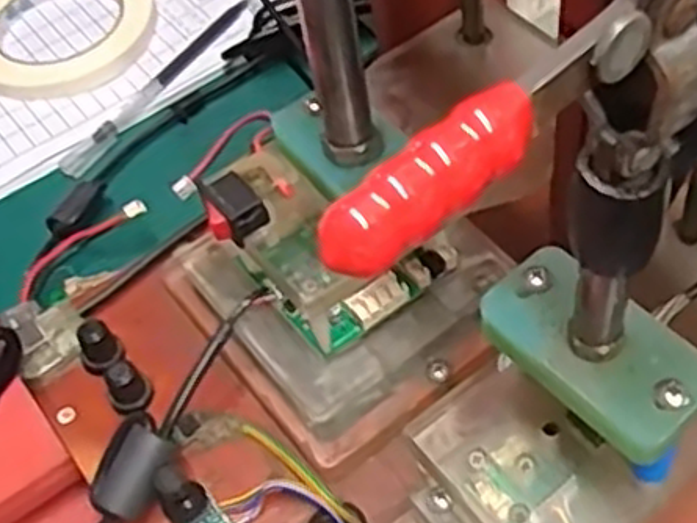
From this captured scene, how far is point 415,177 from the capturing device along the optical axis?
0.146 meters

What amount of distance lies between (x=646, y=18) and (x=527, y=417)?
158mm

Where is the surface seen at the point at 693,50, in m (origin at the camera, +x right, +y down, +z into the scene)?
(0.060, -0.037, 0.162)

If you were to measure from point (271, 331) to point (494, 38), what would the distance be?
5.40 inches

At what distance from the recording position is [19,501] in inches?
23.29

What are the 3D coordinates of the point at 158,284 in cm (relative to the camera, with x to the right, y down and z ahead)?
(-7.4, 0.9, 38.1)

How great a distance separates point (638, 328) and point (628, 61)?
10.4 cm

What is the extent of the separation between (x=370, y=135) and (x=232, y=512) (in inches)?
5.26

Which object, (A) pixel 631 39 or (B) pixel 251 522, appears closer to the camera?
(A) pixel 631 39

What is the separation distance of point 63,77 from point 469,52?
11.45 inches

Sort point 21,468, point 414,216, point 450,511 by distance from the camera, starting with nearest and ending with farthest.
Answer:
point 414,216
point 450,511
point 21,468

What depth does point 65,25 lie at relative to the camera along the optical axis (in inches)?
23.40

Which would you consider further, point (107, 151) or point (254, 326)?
point (107, 151)

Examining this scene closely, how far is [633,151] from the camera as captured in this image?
0.179 m

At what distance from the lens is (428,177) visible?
5.75 inches

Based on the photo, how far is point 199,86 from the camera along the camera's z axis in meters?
0.548

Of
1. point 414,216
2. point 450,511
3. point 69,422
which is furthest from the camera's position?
point 69,422

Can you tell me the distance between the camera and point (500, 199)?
1.043ft

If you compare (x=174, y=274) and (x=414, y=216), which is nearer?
(x=414, y=216)

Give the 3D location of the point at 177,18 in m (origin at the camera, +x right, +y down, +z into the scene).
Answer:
(-0.102, -0.147, 0.580)

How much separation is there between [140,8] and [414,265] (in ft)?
1.047

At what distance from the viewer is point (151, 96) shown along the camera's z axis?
54.5cm

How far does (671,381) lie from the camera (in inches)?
9.27
